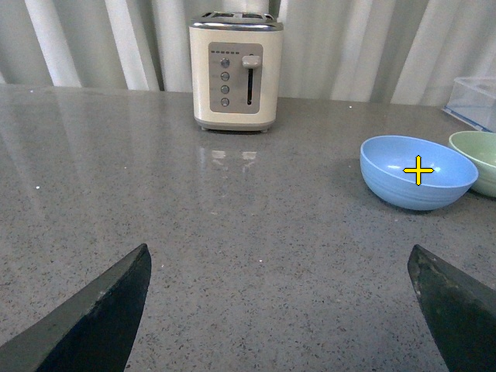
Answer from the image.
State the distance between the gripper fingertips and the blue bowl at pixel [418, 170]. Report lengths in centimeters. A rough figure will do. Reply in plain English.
41cm from the fingertips.

